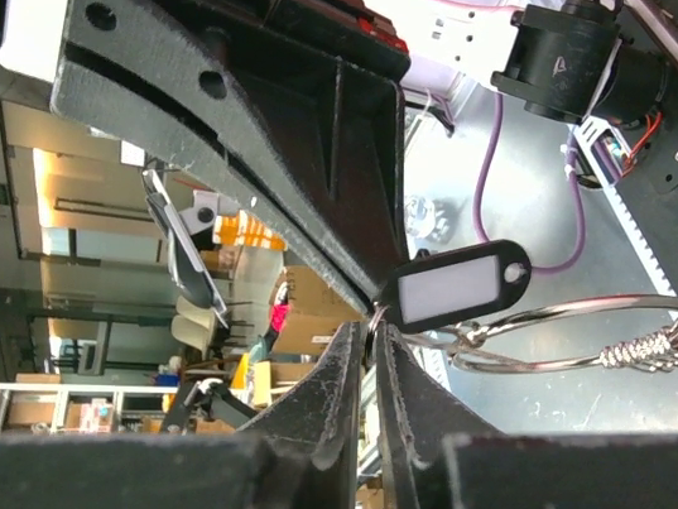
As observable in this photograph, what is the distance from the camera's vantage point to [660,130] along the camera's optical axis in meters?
0.445

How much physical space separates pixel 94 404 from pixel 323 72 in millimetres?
3546

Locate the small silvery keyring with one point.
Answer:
(374, 325)

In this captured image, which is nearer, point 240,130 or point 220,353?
point 240,130

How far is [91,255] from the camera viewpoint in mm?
5094

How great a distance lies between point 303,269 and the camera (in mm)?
3109

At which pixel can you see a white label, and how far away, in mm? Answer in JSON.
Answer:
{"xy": [457, 286], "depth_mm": 149}

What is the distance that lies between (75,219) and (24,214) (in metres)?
0.386

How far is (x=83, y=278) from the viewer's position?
5120 mm

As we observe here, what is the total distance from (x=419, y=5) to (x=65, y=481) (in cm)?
48.0

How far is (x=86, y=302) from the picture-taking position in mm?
5141

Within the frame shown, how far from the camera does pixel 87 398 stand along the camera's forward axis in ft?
11.007

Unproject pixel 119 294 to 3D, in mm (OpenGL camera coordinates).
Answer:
(-2040, -381, -5208)

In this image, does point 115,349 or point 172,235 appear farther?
point 115,349

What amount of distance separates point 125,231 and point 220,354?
141.4cm

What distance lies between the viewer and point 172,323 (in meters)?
5.280

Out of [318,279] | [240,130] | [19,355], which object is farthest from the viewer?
[19,355]

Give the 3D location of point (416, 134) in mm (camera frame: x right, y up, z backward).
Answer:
(132, 203, -923)

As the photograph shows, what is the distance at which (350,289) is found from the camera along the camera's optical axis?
0.514 ft
